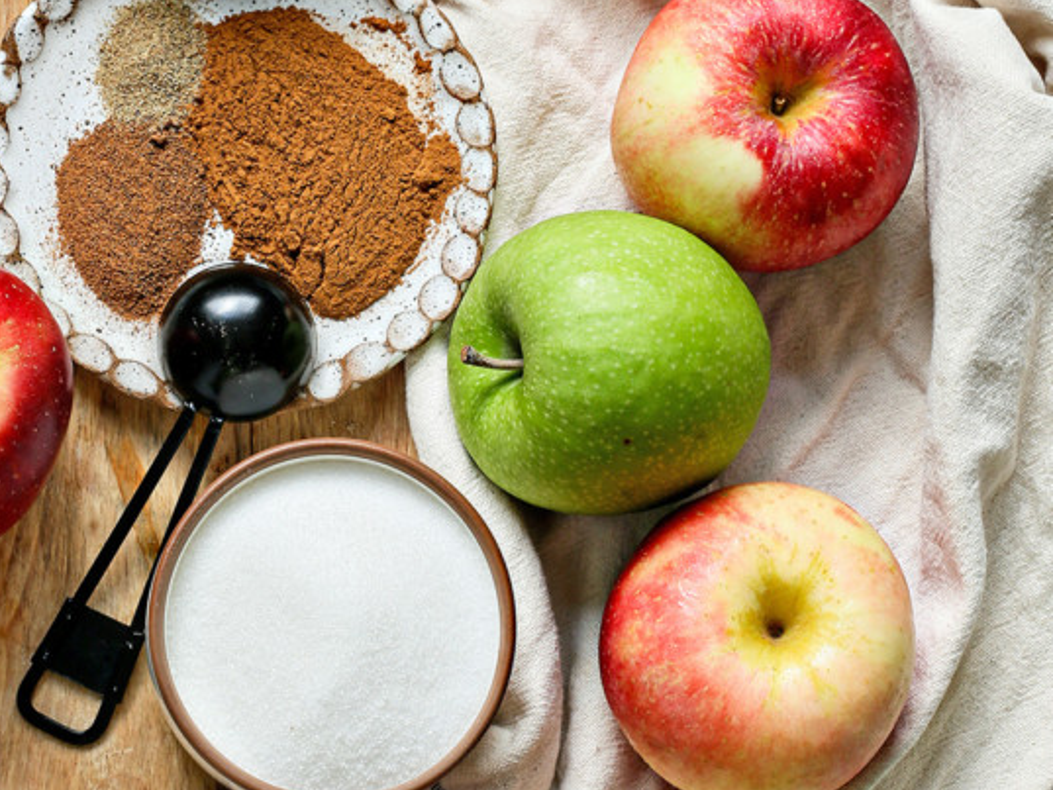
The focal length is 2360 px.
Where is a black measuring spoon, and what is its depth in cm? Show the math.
Pixel: (216, 385)
Edges: (53, 734), (265, 267)
Size in the image = √((265 − 53)² + (734 − 267)²) = 513 px
Actual size ≈ 12.2 cm
Depth = focal length × actual size ÷ size in the image = 2360 × 12.2 ÷ 513 = 56.1 cm
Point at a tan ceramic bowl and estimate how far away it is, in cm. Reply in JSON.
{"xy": [189, 722], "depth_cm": 54.6}
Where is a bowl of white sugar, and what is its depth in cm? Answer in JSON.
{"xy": [330, 628], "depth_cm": 54.7}
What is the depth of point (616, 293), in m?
0.540
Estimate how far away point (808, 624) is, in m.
0.548
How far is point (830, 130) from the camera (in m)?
0.558
